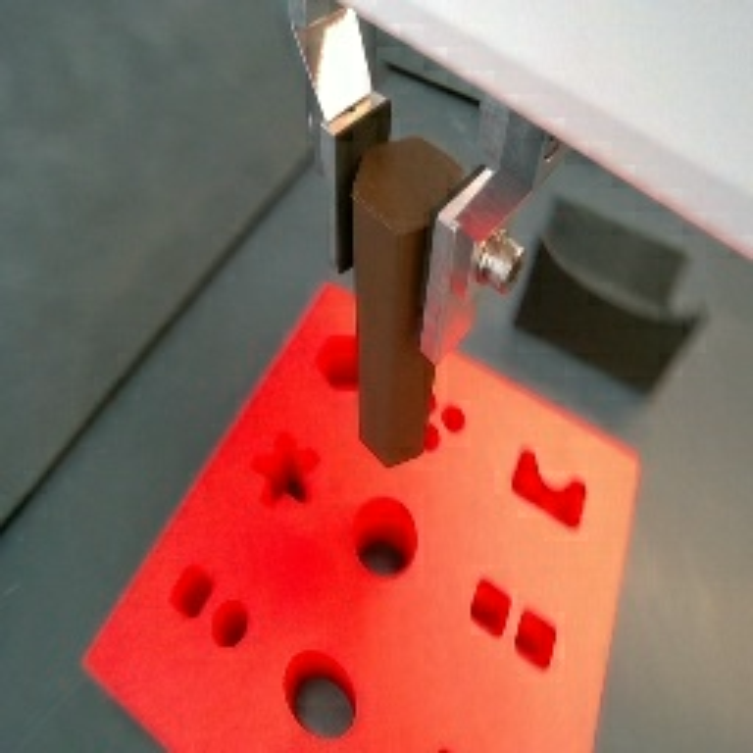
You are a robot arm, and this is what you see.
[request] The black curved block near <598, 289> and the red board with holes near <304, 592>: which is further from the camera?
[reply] I think the black curved block.
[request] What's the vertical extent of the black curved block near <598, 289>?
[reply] It stands 0.063 m high.
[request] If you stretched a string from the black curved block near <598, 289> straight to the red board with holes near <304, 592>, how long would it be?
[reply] Approximately 0.264 m.
